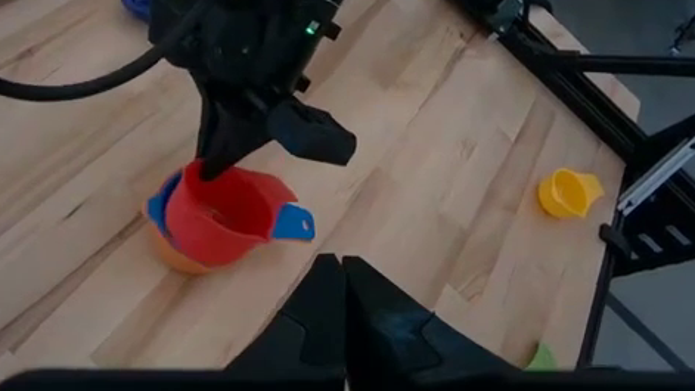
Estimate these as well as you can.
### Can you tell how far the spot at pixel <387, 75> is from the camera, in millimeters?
Maybe 628 millimeters.

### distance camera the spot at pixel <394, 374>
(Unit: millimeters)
65 millimeters, roughly.

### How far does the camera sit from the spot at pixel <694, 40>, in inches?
I'd estimate 135.7 inches.

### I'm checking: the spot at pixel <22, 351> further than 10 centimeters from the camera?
Yes.

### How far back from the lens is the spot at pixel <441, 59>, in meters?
The depth is 0.698 meters.

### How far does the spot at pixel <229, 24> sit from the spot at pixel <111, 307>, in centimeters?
That's roughly 24.1 centimeters.

